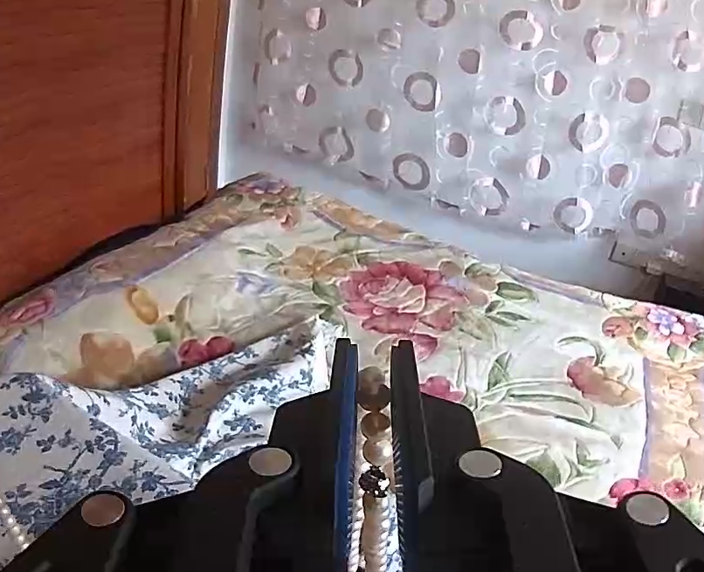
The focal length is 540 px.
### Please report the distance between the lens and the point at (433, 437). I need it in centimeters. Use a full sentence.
The camera sees the point at (433, 437) at a depth of 9 cm.

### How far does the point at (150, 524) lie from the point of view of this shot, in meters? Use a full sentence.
The point at (150, 524) has a depth from the camera of 0.07 m.

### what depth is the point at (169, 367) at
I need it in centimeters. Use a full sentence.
The distance between the lens and the point at (169, 367) is 88 cm.

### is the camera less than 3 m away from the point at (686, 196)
yes

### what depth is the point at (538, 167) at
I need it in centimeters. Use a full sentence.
Seen from the camera, the point at (538, 167) lies at a depth of 187 cm.

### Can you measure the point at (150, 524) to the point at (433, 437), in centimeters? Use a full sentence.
Taking depth into account, the point at (150, 524) and the point at (433, 437) are 5 cm apart.

